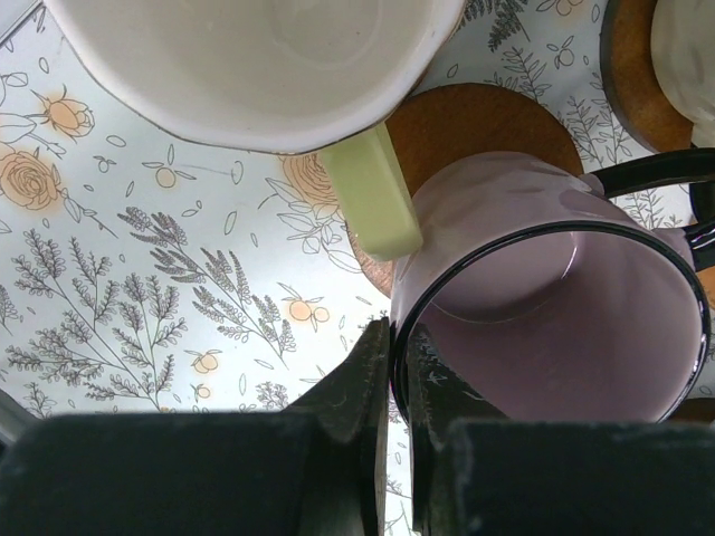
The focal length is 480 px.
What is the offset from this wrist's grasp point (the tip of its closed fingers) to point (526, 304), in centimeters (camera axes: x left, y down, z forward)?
(-5.4, -0.6, 3.5)

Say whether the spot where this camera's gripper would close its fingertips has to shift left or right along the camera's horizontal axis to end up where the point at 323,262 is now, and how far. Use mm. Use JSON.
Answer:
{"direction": "left", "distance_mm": 29}

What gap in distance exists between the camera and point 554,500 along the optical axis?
2.9cm

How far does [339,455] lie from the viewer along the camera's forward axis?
4.4 centimetres

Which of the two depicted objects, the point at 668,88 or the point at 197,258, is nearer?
the point at 668,88

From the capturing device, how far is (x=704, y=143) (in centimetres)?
17.7

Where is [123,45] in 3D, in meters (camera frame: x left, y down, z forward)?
(0.046, -0.044, 0.101)

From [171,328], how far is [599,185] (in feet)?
0.71

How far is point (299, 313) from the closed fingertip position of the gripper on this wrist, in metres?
0.11

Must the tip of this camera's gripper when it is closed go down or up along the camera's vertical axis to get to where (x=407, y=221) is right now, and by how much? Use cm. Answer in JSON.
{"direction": "up", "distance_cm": 3.2}

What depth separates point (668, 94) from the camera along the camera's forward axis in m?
0.18

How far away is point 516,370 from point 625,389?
3.6cm

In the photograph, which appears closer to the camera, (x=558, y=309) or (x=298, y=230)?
(x=558, y=309)

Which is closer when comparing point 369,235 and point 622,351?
point 369,235

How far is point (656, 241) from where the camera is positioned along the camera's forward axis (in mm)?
113

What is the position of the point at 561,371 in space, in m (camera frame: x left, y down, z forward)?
(-0.070, 0.036, 0.158)

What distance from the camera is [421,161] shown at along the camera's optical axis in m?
0.21

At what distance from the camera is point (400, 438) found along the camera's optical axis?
0.28 meters

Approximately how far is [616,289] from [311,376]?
6.56 inches

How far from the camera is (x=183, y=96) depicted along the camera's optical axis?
10.4 cm

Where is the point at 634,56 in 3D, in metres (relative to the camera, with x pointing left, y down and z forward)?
(-0.113, -0.087, 0.186)

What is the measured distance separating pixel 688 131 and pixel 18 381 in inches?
14.17

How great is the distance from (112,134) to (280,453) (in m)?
0.23

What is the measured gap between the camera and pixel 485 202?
12.8cm

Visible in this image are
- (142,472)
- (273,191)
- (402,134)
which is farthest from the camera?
(273,191)

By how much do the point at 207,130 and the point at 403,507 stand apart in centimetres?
26.8

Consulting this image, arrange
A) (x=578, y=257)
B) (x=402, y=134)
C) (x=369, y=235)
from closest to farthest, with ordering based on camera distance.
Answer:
(x=369, y=235)
(x=578, y=257)
(x=402, y=134)
